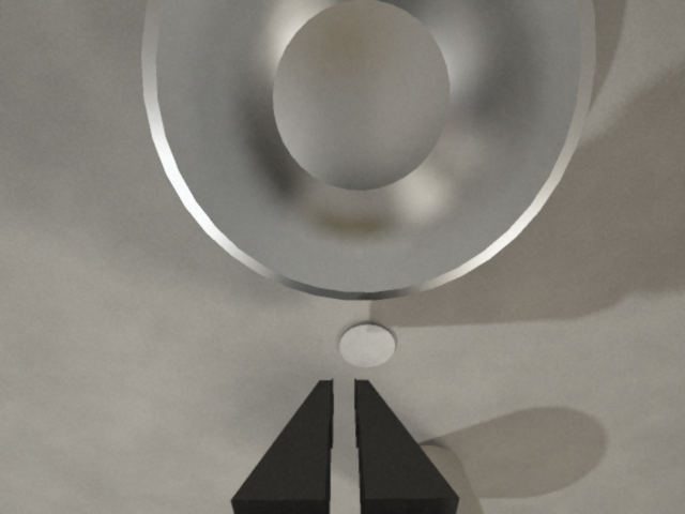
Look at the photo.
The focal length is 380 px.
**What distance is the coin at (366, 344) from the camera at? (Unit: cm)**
15.9 centimetres

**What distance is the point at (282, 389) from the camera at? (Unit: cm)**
17.4 centimetres

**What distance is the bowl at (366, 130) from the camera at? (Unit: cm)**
11.5 centimetres

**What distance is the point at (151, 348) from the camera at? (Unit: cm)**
16.2 centimetres

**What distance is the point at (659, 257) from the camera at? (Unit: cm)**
14.1 centimetres

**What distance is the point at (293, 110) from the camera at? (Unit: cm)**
11.2 centimetres

